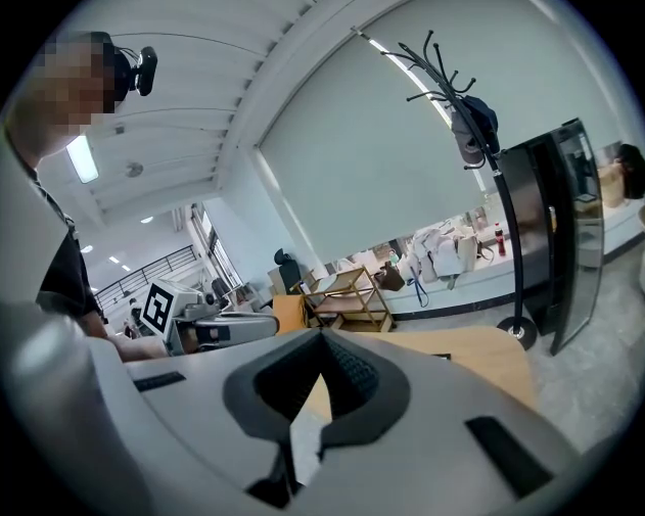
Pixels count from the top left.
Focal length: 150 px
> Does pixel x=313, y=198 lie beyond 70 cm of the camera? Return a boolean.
True
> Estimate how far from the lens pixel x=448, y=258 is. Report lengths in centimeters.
87 cm.
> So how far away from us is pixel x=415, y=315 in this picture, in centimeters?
121 cm.
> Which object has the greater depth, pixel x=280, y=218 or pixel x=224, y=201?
Pixel x=224, y=201.
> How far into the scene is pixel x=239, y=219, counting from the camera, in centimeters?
222 cm.
